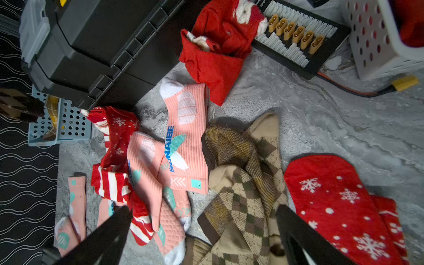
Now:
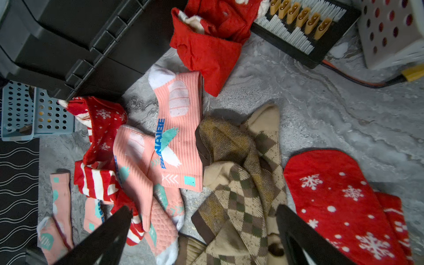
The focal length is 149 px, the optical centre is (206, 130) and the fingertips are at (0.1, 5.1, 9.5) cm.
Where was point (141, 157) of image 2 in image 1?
[152, 161]
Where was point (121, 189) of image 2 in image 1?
[133, 191]
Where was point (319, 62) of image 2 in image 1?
[314, 74]
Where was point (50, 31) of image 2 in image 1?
[80, 52]
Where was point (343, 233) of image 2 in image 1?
[341, 234]
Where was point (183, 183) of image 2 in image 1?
[190, 186]
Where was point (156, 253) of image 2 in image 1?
[164, 252]
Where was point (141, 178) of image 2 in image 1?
[152, 180]
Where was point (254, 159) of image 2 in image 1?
[256, 163]
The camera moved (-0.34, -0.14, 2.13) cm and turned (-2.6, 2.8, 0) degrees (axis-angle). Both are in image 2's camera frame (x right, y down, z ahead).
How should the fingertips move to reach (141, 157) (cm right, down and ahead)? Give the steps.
In image 1: (152, 161)
Lens distortion: small
Without the rotation = (152, 161) rotated by (2.6, -2.8, 0) degrees = (144, 155)
Parallax in x = 144 - 141 = 3 px, too small to triangulate
Depth by eye: about 30.5 cm
Right of the camera: about -13.2 cm
Down from the camera: about 5.1 cm
Offset = (right, down, depth) - fingertips = (-13.2, 5.1, 30.5) - (0.1, 5.1, 9.5) = (-13.3, 0.0, 21.0) cm
Between the fingers? no
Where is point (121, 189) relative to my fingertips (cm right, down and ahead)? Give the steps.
In image 1: (133, 191)
Lens distortion: small
Without the rotation = (133, 191) rotated by (2.6, -2.8, 0) degrees = (125, 185)
Parallax in x = 125 - 121 = 4 px, too small to triangulate
Depth by eye: about 27.8 cm
Right of the camera: about -15.9 cm
Down from the camera: about 10.3 cm
Offset = (right, down, depth) - fingertips = (-15.9, 10.3, 27.8) - (0.1, 5.1, 9.5) = (-16.0, 5.2, 18.3) cm
Between the fingers? no
